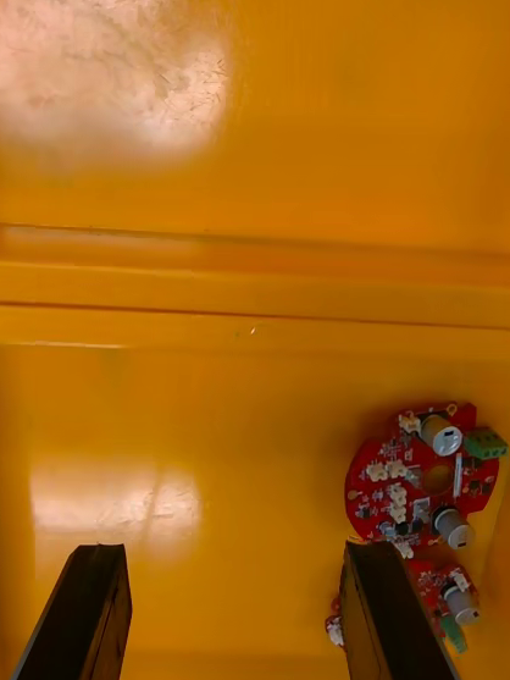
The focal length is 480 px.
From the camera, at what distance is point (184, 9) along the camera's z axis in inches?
7.73

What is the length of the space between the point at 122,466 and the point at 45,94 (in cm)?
18.8

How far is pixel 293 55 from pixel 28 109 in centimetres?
11.8

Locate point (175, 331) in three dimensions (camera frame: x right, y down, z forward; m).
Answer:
(-0.029, -0.003, 0.175)

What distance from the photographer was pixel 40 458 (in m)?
0.259

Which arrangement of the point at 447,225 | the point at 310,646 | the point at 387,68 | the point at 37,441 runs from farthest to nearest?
the point at 310,646 > the point at 37,441 > the point at 447,225 > the point at 387,68

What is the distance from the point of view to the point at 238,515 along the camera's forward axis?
0.276m

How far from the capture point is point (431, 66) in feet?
0.681

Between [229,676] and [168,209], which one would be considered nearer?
[168,209]

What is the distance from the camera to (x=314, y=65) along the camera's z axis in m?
0.205

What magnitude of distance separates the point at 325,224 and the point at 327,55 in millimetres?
72

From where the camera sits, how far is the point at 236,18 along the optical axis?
7.80 inches

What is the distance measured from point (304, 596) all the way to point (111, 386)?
0.177m

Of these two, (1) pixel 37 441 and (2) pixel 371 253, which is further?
(1) pixel 37 441

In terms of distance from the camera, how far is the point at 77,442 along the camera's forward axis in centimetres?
25.7

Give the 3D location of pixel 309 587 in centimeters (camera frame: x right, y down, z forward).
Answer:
(3.3, 15.2, 29.5)

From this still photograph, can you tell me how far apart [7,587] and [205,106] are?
294mm

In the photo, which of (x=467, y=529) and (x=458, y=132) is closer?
(x=458, y=132)

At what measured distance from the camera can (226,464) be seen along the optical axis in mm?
265

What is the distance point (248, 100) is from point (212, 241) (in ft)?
0.207

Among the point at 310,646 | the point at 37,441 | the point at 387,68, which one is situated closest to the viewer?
the point at 387,68

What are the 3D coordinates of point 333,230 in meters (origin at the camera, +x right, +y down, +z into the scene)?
(0.037, -0.052, 0.228)

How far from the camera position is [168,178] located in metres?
0.218
